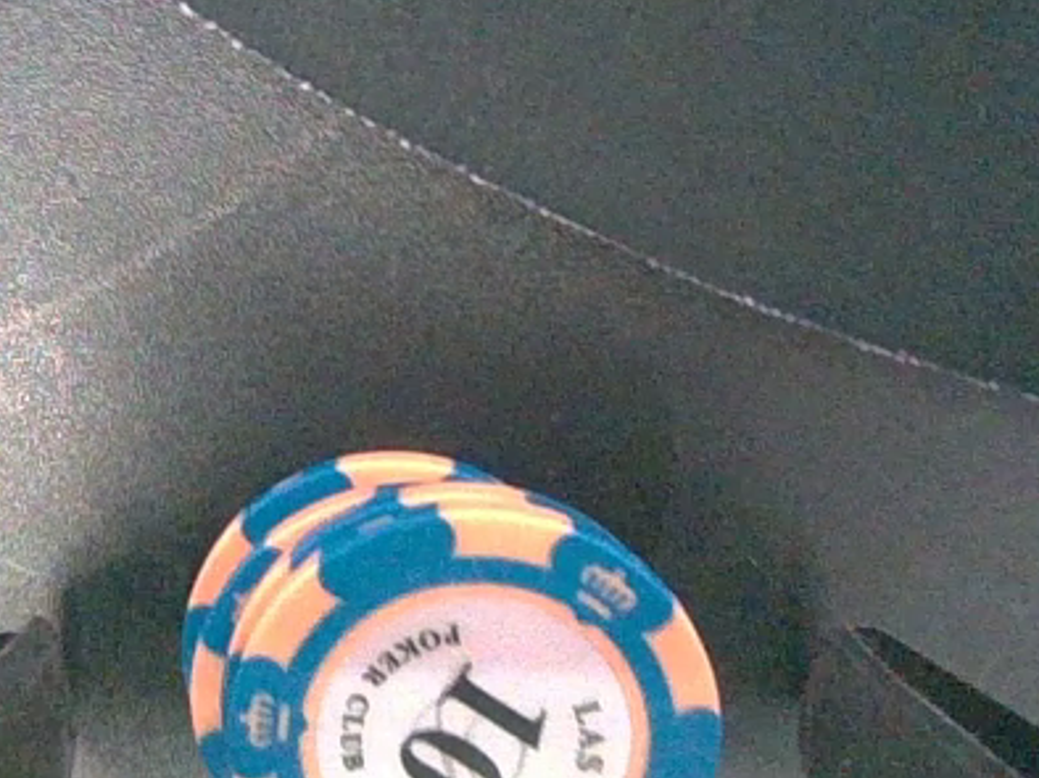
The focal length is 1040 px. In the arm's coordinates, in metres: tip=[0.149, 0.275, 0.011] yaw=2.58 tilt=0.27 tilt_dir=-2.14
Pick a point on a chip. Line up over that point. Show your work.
Chip: at (475, 726)
Going straight down, the gripper lands at: (438, 686)
Offset right in the image ~ 0.004 m
Offset up in the image ~ 0.004 m
Image right, in the arm's axes = (cos(yaw), sin(yaw)) = (cos(2.58), sin(2.58)) = (-0.846, 0.533)
Image up, in the arm's axes = (-sin(yaw), cos(yaw)) = (-0.533, -0.846)
Move = offset right * image right + offset up * image up = 0.004 * (-0.846, 0.533) + 0.004 * (-0.533, -0.846) = (-0.006, -0.001) m
New position = tip + move = (0.149, 0.275) + (-0.006, -0.001) = (0.143, 0.274) m
Length of the move = sqrt((-0.006)**2 + (-0.001)**2) = 0.006 m
Already lined up (within 0.02 m)? 0.006 < 0.02, so yes
